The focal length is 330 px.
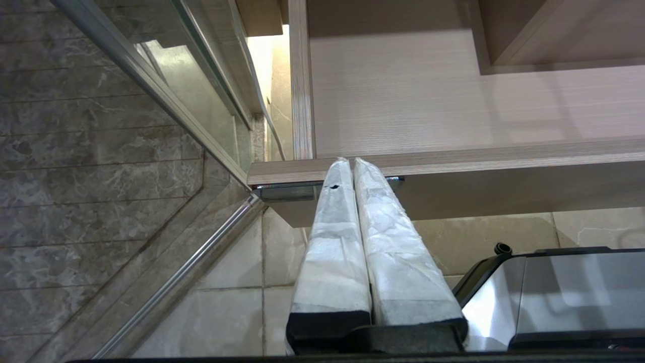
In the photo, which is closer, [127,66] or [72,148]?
[127,66]

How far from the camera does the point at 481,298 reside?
27.9 cm

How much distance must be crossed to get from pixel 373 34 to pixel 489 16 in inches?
4.71

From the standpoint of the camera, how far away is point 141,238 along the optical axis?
46.6 centimetres

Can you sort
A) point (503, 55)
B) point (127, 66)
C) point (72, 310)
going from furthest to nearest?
point (72, 310) → point (503, 55) → point (127, 66)

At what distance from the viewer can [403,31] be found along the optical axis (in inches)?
13.63

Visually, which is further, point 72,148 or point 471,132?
point 72,148

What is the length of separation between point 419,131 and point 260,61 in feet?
1.071

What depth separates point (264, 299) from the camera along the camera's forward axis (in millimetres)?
457

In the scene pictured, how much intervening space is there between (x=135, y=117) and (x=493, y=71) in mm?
510

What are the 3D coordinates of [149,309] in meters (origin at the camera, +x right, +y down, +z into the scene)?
(-0.218, 0.160, 0.435)

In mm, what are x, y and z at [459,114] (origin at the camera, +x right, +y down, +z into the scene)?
(148, -77, 326)

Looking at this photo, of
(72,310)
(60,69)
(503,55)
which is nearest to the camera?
(503,55)

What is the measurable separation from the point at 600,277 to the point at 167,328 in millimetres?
497

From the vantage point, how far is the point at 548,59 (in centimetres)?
32.4

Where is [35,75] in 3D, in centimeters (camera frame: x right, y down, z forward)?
(-45.6, -18.9, 53.9)

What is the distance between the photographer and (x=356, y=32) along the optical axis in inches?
13.64

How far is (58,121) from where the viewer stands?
520mm

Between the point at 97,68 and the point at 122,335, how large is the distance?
0.419m

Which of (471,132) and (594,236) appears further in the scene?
(594,236)

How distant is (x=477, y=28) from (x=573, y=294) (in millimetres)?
277

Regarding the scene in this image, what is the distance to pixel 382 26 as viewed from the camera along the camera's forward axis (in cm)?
34.7

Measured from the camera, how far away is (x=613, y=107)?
321 mm
